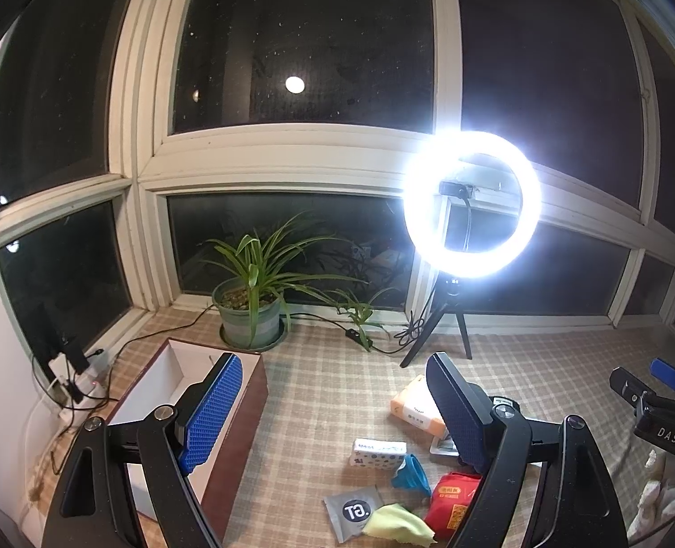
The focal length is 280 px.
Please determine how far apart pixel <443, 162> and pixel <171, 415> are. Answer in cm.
43.4 centimeters
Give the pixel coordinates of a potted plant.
<250, 306>
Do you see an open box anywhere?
Yep
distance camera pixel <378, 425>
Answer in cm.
40.9 centimeters
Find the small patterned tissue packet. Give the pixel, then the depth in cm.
<377, 452>, 31.2 centimeters
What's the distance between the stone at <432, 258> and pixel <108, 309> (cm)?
No stone in view
